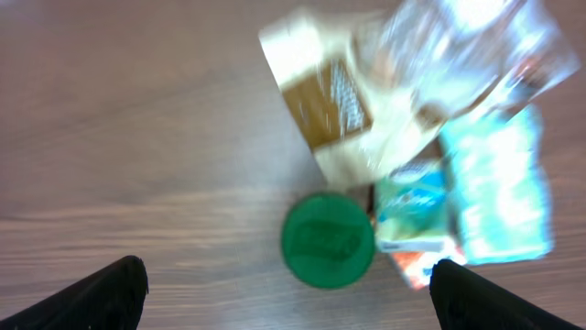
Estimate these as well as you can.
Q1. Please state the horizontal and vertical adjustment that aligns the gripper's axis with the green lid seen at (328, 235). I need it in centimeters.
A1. Right by 2.5 cm, down by 5.8 cm.

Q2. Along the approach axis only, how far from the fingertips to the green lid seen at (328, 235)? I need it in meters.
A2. About 0.093 m.

